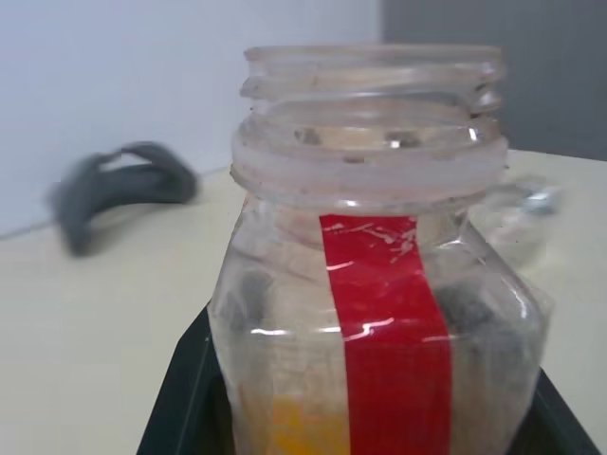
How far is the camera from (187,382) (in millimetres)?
61

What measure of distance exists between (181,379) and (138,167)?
0.43m

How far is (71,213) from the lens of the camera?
1.236ft

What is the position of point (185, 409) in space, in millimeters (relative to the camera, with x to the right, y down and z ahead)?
(-18, 28, 57)

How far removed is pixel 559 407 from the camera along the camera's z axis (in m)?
0.06

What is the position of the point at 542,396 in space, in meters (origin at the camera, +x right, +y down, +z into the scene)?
(0.043, 0.030, 0.066)

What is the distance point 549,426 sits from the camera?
0.06 meters

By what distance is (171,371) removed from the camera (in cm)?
6.5

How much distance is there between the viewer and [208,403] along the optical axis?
0.197 feet

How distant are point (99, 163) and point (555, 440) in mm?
414

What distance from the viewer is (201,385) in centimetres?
6.0

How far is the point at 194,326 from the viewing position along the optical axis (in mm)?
73

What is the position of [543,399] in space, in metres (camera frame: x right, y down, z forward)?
(0.043, 0.030, 0.065)

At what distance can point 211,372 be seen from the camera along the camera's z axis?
63 mm

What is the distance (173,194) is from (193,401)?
0.43 meters
